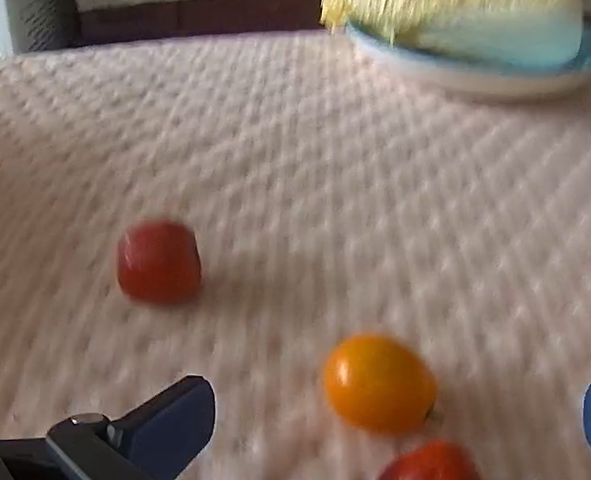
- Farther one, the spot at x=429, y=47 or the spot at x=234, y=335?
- The spot at x=429, y=47
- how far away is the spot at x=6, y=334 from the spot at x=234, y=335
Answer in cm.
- 9.8 centimetres
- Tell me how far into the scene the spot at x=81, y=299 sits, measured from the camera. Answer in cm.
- 23.8 centimetres
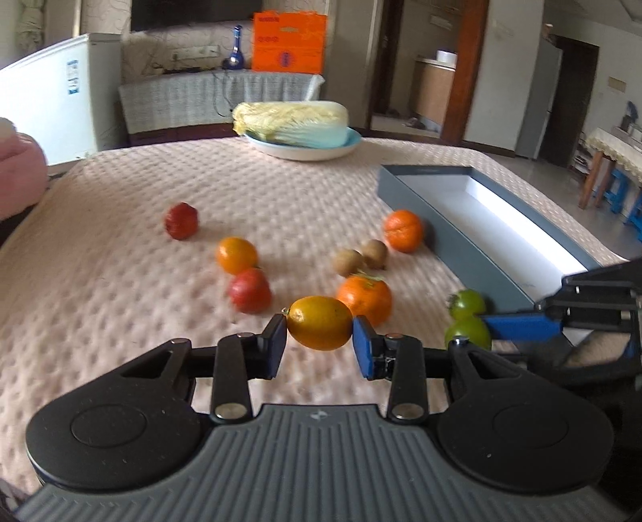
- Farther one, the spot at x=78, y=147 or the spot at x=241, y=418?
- The spot at x=78, y=147
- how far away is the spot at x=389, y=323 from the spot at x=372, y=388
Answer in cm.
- 5.9 centimetres
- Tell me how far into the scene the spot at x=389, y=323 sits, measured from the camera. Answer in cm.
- 21.9 centimetres
